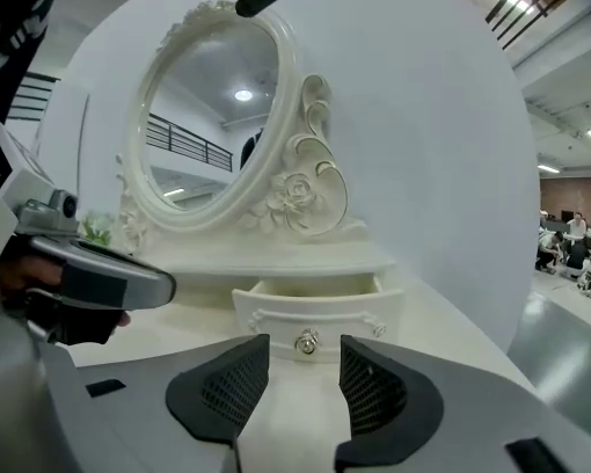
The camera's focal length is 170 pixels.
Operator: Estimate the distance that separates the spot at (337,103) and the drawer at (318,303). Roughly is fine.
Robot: Approximately 34 centimetres.
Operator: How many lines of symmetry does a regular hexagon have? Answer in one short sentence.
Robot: A regular hexagon has six lines of symmetry.
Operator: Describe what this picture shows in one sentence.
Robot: An open gripper faces a white vanity table with an ornate oval mirror and a small drawer pulled partly open, while another hand-held device is at the left and people are in the background at the right.
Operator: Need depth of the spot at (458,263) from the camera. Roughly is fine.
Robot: Approximately 28 centimetres.
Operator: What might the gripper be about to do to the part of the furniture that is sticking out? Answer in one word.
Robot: Closing
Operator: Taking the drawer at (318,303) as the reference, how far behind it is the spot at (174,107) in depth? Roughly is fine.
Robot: Approximately 199 centimetres.
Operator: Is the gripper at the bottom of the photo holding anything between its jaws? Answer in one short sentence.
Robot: No, its two black jaws are open with nothing between them.
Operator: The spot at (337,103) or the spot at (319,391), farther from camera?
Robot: The spot at (337,103).
